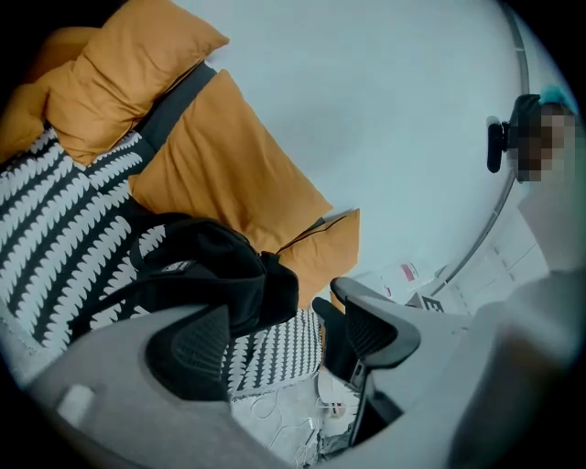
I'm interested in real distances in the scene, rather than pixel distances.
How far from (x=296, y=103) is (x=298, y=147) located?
0.502 ft

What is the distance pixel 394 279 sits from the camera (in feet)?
3.46

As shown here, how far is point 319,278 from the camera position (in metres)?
0.68

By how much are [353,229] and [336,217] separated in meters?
0.11

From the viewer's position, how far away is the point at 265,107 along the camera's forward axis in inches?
14.33

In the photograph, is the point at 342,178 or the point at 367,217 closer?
the point at 342,178

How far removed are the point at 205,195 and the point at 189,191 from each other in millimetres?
40

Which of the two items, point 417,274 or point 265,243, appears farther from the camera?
point 417,274

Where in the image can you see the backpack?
(215,267)

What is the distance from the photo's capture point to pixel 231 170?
28.7 cm

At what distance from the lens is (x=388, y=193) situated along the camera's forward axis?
2.060 ft

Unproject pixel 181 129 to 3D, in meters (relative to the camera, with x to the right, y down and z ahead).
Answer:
(-0.244, -0.226, 0.213)

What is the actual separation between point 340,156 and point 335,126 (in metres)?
0.12

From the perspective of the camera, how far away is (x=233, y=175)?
29.4cm

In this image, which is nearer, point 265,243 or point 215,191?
point 215,191

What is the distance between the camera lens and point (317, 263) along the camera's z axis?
63.1 centimetres

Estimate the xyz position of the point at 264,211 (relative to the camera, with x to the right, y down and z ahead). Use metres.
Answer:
(-0.077, -0.057, 0.370)

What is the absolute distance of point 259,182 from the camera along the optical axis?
323mm
